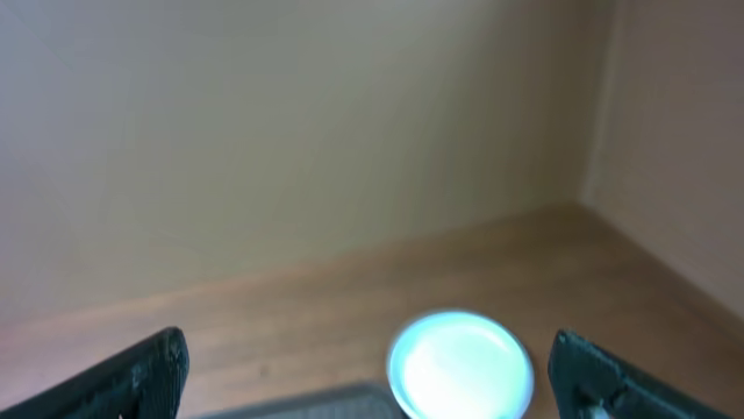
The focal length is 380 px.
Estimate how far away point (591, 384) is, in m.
0.077
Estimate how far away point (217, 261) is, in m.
0.765
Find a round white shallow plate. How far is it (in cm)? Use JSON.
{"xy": [458, 360], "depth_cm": 53.3}
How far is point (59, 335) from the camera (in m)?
0.715
